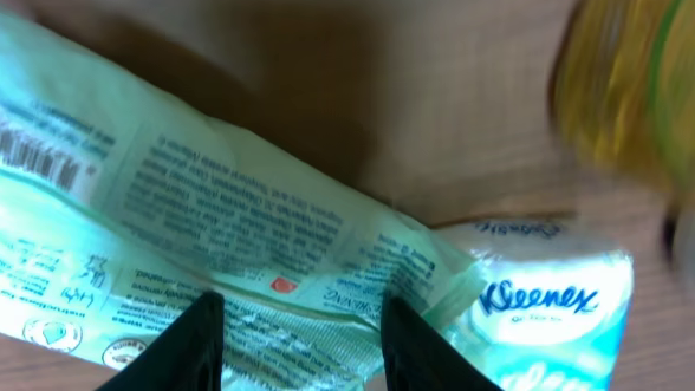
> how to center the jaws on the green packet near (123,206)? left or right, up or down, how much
3.9 centimeters left / 3.3 centimeters up
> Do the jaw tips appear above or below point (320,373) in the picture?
Above
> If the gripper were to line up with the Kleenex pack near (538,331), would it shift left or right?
Right
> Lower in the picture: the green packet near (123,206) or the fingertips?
The fingertips
